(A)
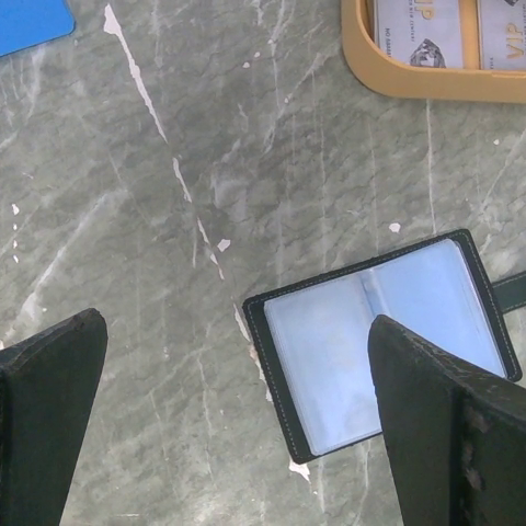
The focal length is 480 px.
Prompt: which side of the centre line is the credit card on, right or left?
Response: right

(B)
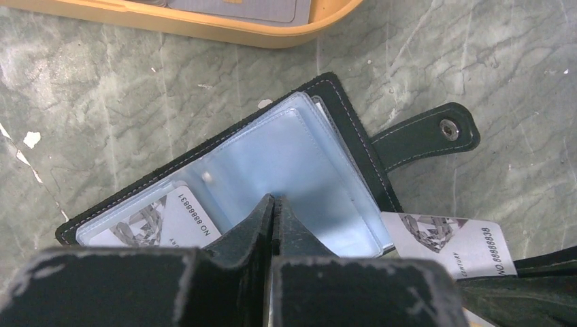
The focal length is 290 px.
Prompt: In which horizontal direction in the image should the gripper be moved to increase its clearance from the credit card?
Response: left

